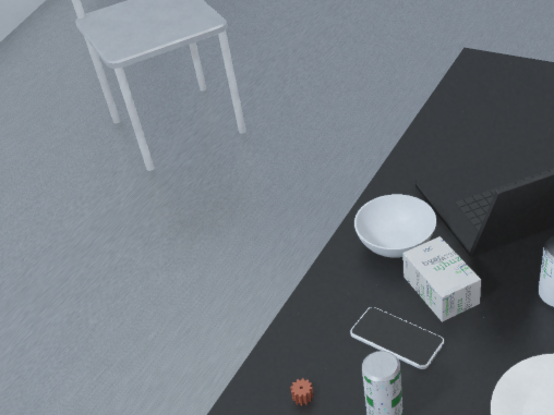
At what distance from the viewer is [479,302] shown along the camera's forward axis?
1.271m

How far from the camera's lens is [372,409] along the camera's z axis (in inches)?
42.67

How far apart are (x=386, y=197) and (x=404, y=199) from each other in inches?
1.30

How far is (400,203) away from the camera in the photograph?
1435 mm

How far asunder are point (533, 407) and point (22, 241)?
202.4 centimetres

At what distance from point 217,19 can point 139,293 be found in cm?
100.3

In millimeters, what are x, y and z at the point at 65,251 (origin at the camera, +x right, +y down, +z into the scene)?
(-695, 145, 2629)

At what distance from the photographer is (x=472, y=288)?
1239mm

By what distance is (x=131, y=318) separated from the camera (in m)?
2.355

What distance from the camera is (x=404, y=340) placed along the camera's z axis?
4.038 ft

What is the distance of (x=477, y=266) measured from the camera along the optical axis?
1340 mm

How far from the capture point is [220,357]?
219.0 cm

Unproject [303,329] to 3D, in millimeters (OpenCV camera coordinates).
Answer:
(45, 205, 1290)

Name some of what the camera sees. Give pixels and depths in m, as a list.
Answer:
- phone (397, 338): 1.236 m
- bowl (395, 224): 1.440 m
